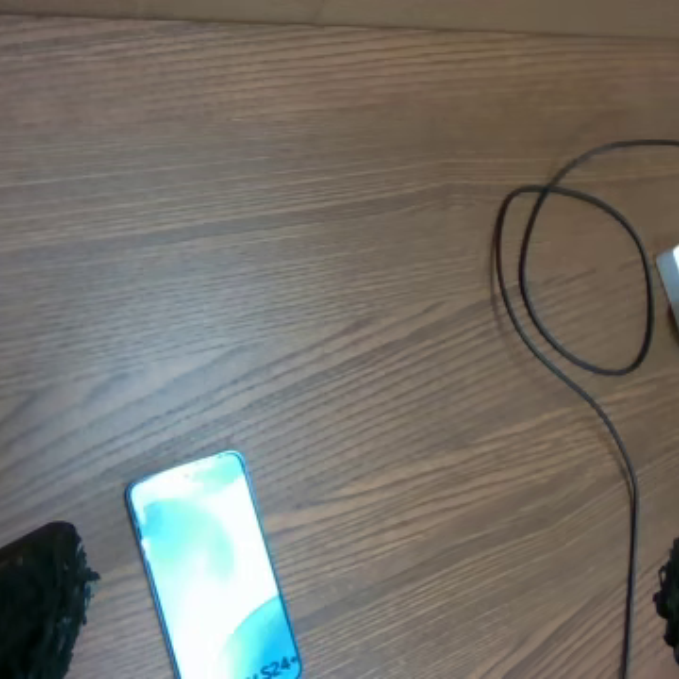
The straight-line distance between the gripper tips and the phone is 343 mm.
